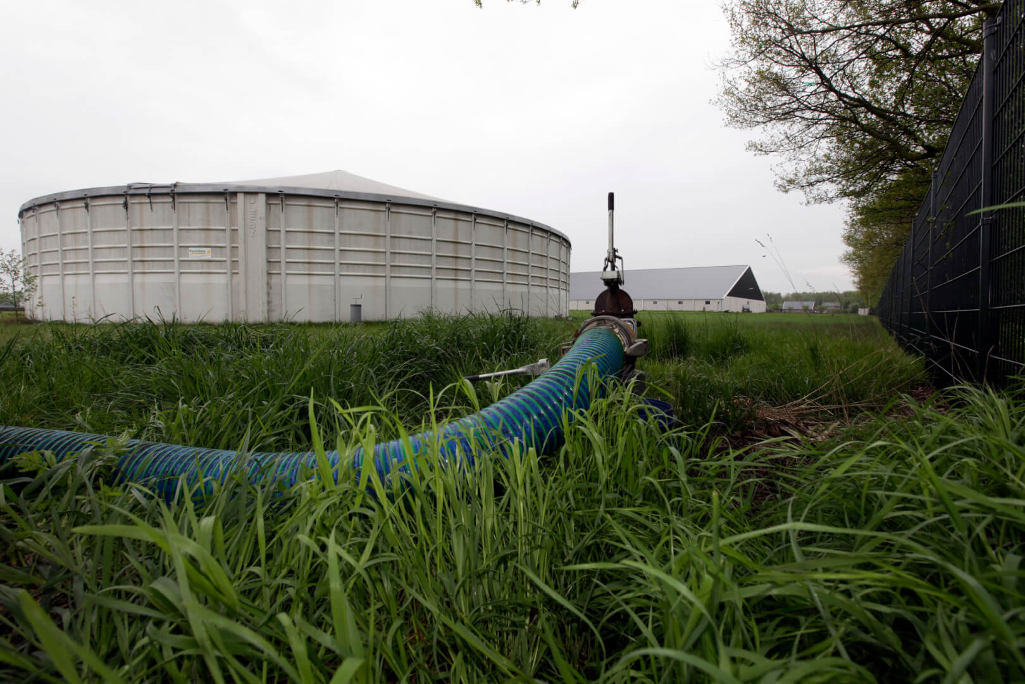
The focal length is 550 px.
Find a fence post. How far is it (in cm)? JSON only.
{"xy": [987, 197], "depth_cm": 284.0}
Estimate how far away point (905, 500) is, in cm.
183.0
